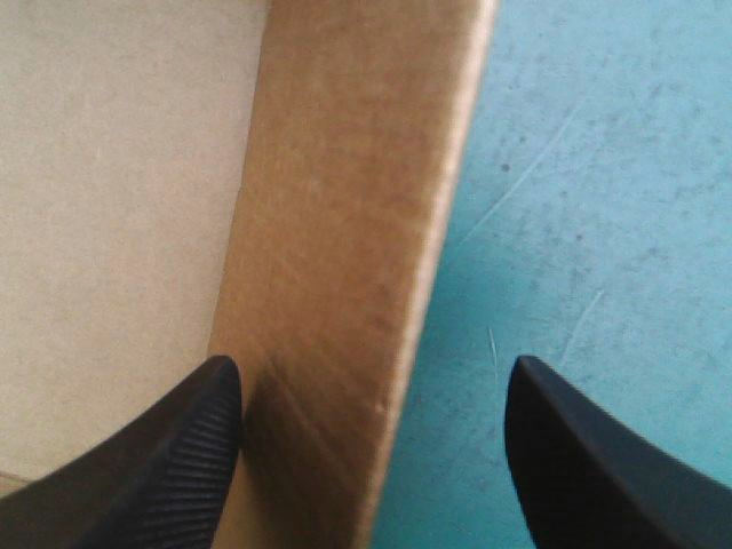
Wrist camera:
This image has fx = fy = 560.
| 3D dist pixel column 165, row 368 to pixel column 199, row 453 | 4 inches |
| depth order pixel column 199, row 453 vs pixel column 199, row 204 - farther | pixel column 199, row 204 |
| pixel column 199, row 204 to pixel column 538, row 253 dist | 4 inches |
